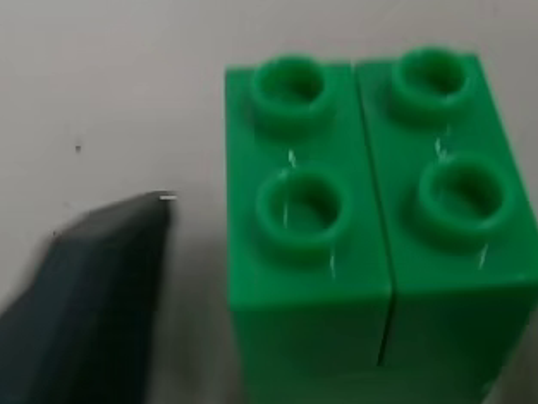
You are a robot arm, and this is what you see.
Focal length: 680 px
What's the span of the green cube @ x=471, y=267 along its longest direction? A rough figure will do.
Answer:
roughly 40 millimeters
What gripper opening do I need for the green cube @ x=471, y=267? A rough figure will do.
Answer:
roughly 17 millimeters
